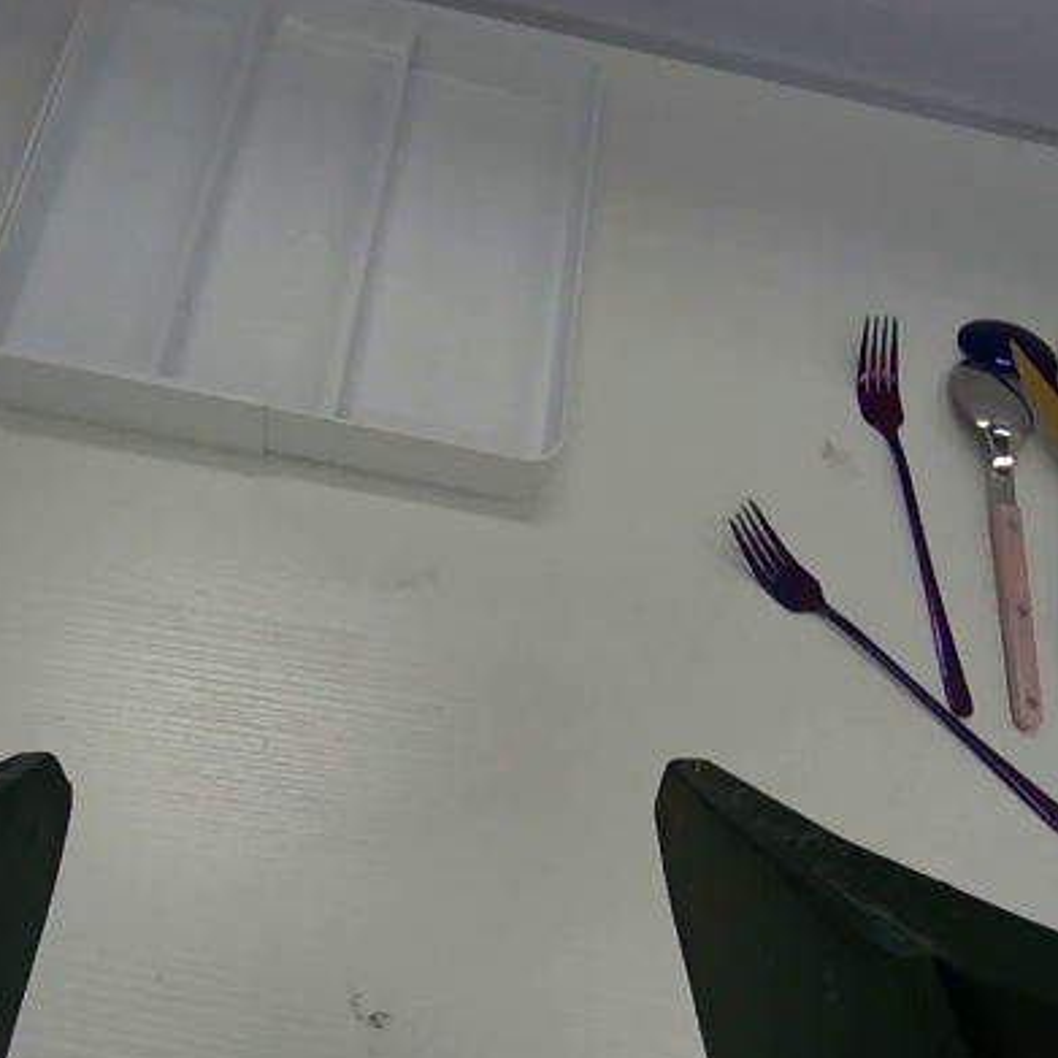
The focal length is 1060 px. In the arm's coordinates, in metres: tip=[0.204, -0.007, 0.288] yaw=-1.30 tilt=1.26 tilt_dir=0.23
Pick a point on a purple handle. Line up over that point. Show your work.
Purple handle: at (997, 764)
Going straight down, the gripper lands at: (287, 968)
Offset right in the picture ≈ 0.316 m
Offset up in the picture ≈ 0.093 m
Picture right, in the arm's axes = (cos(yaw), sin(yaw)) = (cos(-1.30), sin(-1.30)) = (0.267, -0.964)
Picture up, in the arm's axes = (-sin(yaw), cos(yaw)) = (0.964, 0.267)
Move = offset right × picture right + offset up × picture up = 0.316 × (0.267, -0.964) + 0.093 × (0.964, 0.267) = (0.174, -0.280) m
Target = tip + move = (0.204, -0.007) + (0.174, -0.280) = (0.378, -0.287) m
Length of the move = √(0.174² + (-0.280)²) = 0.330 m
Already lined up (within 0.02 m)? 0.330 ≥ 0.02, so no
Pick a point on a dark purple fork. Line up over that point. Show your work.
Dark purple fork: at (769, 558)
Going straight down, the gripper lands at: (287, 968)
Offset right in the picture ≈ 0.219 m
Offset up in the picture ≈ 0.189 m
Picture right, in the arm's axes = (cos(yaw), sin(yaw)) = (cos(-1.30), sin(-1.30)) = (0.267, -0.964)
Picture up, in the arm's axes = (-sin(yaw), cos(yaw)) = (0.964, 0.267)
Move = offset right × picture right + offset up × picture up = 0.219 × (0.267, -0.964) + 0.189 × (0.964, 0.267) = (0.241, -0.161) m
Target = tip + move = (0.204, -0.007) + (0.241, -0.161) = (0.445, -0.168) m
Length of the move = √(0.241² + (-0.161)²) = 0.290 m
Already lined up (within 0.02 m)? 0.290 ≥ 0.02, so no
